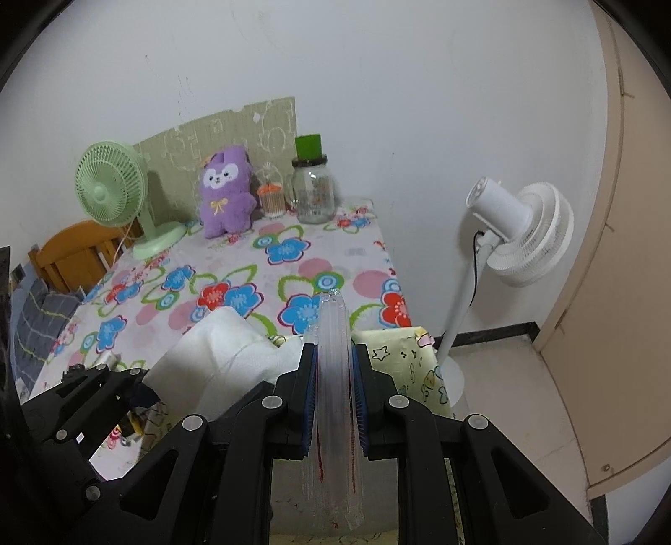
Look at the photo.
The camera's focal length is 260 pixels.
Prompt: the point at [539, 409] vs the point at [500, 103], which is further away
Response: The farther one is the point at [539, 409].

Prompt: I'd like to know how much farther the white floor fan at [516, 234] is than the yellow patterned cloth at [402, 360] from where the camera is. Give it in cm.
Response: That's about 31 cm.

Prompt: Would you say the point at [240, 324] lies more than 9.9 cm from where the camera is?
Response: Yep

Prompt: Compute the depth of the point at [219, 360] in camera coordinates. Give it in cm.
Response: Somewhere near 12 cm.

Prompt: How distant is the yellow patterned cloth at [402, 360] from the point at [150, 415], in cm?
Response: It's about 18 cm.

Prompt: Find the depth of the point at [150, 415]. Give it in cm.
Response: The depth is 12 cm.

Prompt: What depth does the camera see the point at [458, 123] at, in cm?
Response: Its depth is about 49 cm.

Prompt: What's the distance to the point at [482, 167] from the camera position, in cm?
Response: 56 cm.

